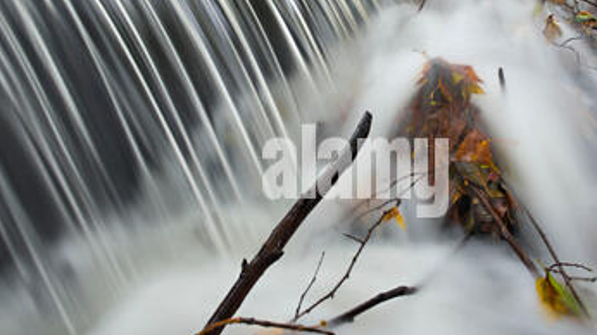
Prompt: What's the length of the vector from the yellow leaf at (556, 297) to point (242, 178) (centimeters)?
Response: 79

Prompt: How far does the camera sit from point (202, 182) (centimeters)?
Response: 159

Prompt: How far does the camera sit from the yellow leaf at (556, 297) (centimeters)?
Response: 128

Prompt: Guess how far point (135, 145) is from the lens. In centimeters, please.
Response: 152

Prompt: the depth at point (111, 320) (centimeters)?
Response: 134

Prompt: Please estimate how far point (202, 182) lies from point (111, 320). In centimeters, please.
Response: 39

